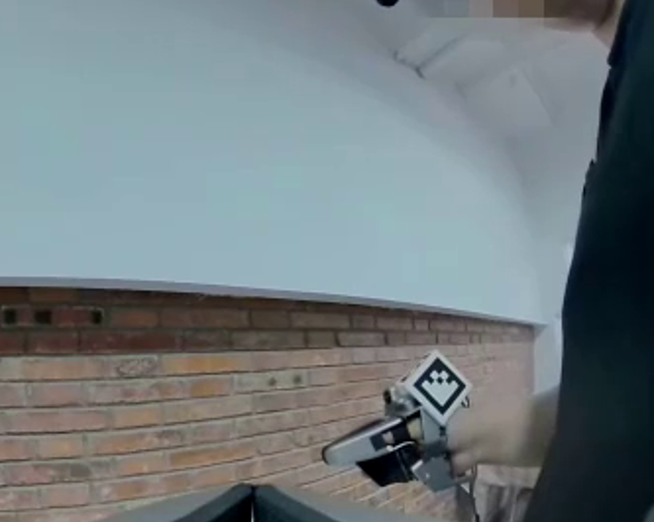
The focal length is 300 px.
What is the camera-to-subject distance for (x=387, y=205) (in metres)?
1.072

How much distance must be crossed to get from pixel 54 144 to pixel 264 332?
0.676 metres

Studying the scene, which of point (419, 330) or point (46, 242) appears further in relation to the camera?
point (419, 330)

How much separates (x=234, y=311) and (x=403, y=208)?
719mm

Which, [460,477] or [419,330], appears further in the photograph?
[419,330]

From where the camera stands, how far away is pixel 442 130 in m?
1.661

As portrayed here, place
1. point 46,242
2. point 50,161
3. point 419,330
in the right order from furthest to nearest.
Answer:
point 419,330
point 50,161
point 46,242

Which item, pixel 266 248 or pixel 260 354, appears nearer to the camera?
pixel 266 248

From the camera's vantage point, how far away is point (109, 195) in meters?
0.492

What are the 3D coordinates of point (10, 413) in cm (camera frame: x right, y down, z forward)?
(-63.2, 27.5, 32.2)

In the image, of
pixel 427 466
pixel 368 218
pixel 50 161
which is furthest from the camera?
pixel 368 218

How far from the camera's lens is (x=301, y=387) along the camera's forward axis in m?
0.805

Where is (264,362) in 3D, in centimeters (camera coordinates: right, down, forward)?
(-16.3, 27.0, 75.3)

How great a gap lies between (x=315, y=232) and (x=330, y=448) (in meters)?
0.578

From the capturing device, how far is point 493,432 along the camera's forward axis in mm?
321

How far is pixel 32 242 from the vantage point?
37.3cm

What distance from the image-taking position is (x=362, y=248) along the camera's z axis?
3.005 ft

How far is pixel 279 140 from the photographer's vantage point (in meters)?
0.830

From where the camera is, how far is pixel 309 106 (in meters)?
0.966

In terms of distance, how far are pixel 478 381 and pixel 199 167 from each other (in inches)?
66.00

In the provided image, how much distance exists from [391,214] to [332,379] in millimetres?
586

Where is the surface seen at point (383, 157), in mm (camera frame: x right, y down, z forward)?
(214, -380, 1150)

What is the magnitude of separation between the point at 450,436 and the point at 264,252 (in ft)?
1.723
